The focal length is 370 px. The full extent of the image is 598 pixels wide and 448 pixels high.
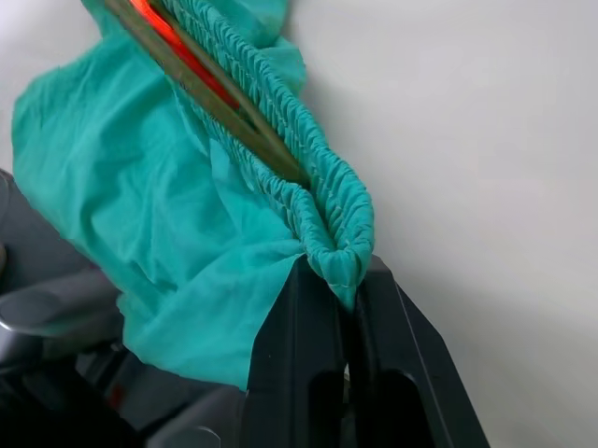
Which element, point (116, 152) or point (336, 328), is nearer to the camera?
point (336, 328)

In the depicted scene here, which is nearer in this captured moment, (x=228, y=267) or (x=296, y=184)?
(x=296, y=184)

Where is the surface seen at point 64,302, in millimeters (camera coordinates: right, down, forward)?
(-253, 88, 402)

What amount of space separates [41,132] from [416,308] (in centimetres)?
25.1

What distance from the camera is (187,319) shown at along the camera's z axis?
0.440 feet

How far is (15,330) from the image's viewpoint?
0.346m

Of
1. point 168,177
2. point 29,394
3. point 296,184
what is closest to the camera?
point 296,184

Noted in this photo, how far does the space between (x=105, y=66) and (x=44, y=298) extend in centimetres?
29.4

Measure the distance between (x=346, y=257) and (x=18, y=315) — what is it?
0.413 meters

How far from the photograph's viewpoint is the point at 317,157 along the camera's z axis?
0.088m

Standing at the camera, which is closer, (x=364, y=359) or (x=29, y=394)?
(x=364, y=359)

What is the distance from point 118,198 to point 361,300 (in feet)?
0.552

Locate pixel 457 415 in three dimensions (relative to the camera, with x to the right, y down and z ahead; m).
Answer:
(0.025, 0.029, 0.055)

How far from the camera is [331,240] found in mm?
78

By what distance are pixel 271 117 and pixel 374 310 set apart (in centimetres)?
6.3

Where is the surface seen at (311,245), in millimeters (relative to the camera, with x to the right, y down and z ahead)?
(4, 4, 76)

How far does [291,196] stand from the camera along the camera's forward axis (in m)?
0.092

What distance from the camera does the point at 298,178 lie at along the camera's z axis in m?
0.093

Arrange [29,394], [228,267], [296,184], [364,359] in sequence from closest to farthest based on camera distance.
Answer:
[364,359] < [296,184] < [228,267] < [29,394]

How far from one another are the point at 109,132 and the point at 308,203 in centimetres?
16.6

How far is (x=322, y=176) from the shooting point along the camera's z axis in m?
0.086

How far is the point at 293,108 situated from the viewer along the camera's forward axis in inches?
3.81

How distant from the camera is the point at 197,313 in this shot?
0.425 feet
